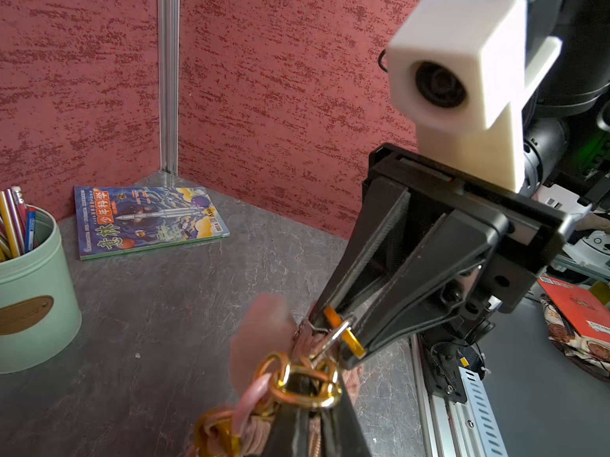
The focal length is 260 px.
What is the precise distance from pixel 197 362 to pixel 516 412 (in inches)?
21.60

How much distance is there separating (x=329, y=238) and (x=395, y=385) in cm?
37.2

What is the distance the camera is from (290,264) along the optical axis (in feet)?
1.974

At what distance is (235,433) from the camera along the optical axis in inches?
3.68

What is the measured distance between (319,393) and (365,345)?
44mm

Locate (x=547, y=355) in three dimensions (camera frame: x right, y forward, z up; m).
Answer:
(0.563, 0.594, -0.276)

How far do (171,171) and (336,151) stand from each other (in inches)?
19.52

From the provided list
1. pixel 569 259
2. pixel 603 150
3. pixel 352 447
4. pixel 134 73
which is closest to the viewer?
pixel 352 447

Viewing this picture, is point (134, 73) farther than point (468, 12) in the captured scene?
Yes

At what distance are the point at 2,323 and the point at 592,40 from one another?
0.507 meters

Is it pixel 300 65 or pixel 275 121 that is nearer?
pixel 300 65

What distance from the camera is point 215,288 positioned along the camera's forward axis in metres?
0.499

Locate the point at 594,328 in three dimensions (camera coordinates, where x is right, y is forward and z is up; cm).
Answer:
(69.2, 60.6, -22.4)

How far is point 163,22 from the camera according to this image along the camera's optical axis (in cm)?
62.1

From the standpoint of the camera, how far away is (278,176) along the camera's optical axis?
0.772m

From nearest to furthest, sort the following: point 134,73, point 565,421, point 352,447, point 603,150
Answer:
1. point 352,447
2. point 603,150
3. point 565,421
4. point 134,73

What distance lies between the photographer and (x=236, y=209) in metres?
0.713

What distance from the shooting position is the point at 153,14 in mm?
601

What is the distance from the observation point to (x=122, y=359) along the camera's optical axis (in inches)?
14.48

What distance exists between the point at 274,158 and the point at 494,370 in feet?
2.252

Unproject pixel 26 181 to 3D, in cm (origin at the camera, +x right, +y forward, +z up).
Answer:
(-47.2, 46.9, 7.5)

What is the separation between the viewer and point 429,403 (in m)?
0.436

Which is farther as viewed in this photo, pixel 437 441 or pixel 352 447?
pixel 437 441
